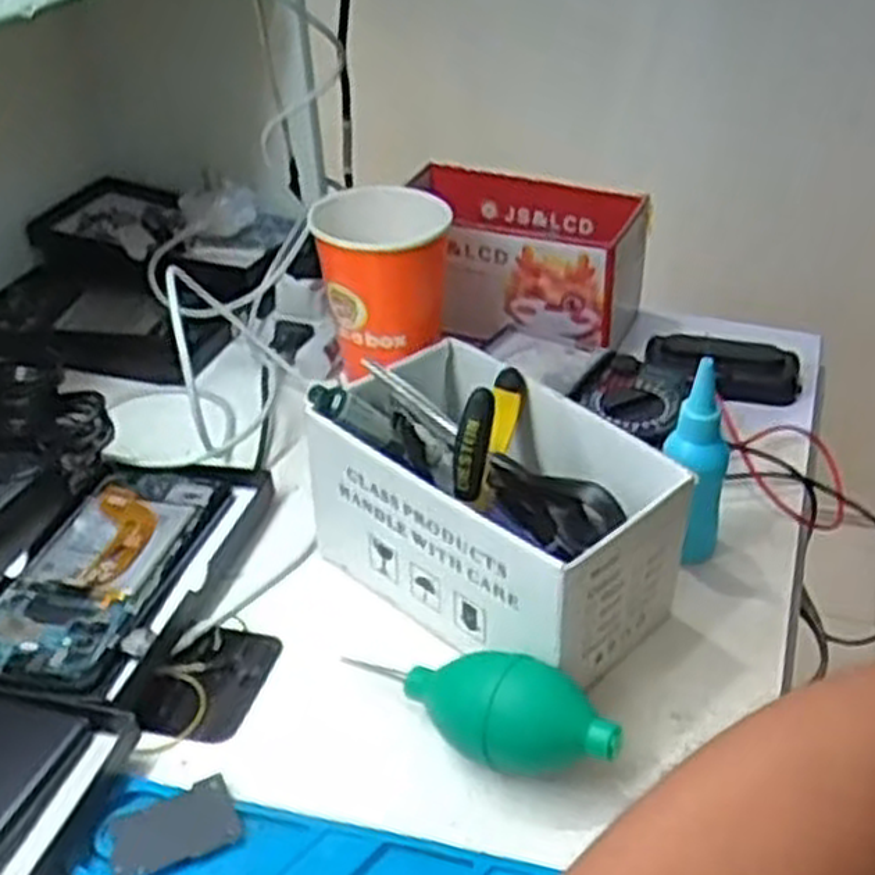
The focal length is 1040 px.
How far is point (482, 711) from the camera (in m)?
0.44
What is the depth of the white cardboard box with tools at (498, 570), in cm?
53.2
